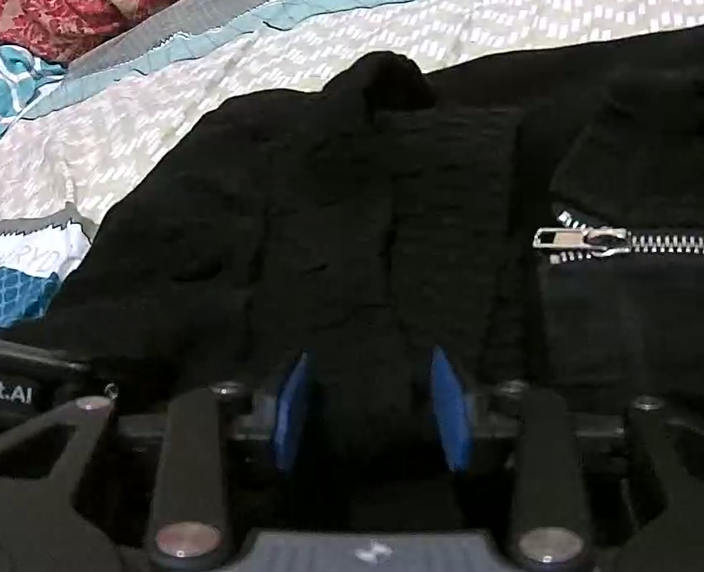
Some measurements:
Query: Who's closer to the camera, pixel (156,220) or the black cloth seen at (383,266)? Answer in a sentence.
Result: From the camera's viewpoint, the closer of pixel (156,220) and the black cloth seen at (383,266) is the black cloth seen at (383,266).
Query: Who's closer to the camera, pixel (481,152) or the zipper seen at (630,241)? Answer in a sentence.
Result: From the camera's viewpoint, the closer of pixel (481,152) and the zipper seen at (630,241) is the zipper seen at (630,241).
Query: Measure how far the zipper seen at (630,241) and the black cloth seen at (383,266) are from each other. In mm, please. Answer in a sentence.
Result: Taking depth into account, the zipper seen at (630,241) and the black cloth seen at (383,266) are 72mm apart.
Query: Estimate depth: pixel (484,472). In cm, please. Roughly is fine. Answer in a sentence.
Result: From the lens, pixel (484,472) is about 9cm away.
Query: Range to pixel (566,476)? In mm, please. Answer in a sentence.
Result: Measured from the camera, pixel (566,476) is 70mm away.
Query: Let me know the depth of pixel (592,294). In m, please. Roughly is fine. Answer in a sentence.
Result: The z-distance from the camera to pixel (592,294) is 0.15m.
